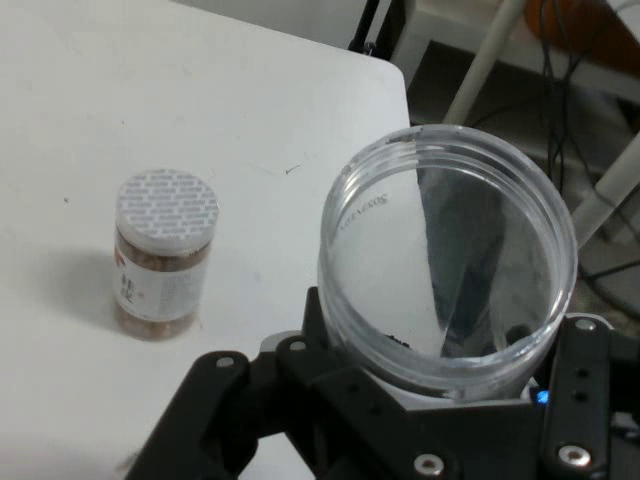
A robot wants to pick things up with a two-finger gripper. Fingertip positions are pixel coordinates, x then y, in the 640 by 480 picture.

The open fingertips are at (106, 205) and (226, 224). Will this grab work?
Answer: Yes

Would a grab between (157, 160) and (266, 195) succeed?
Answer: No

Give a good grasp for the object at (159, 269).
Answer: [[98, 225], [228, 242]]

